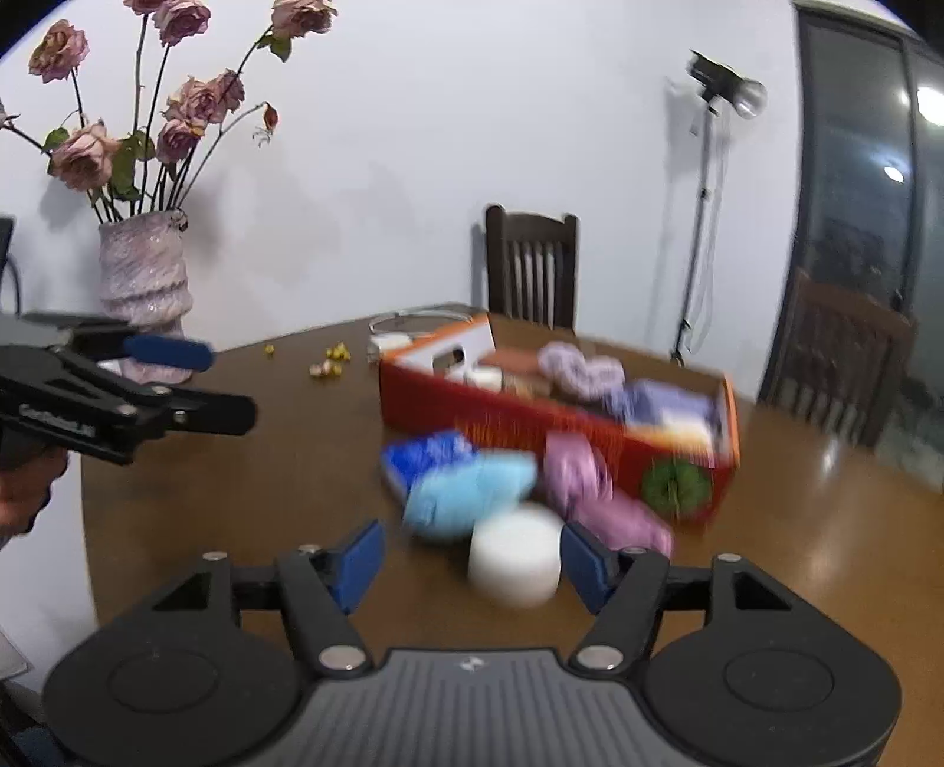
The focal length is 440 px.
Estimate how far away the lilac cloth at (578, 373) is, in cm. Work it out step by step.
True span ≈ 10.2 cm
Endpoints: (538, 360), (620, 387)
Span in the image = √((620 − 538)² + (387 − 360)²) = 86 px
Depth = focal length × true span / span in the image = 440 × 10.2 / 86 = 52.2 cm
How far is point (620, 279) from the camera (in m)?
1.59
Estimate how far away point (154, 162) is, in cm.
39.2
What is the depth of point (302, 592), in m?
0.07
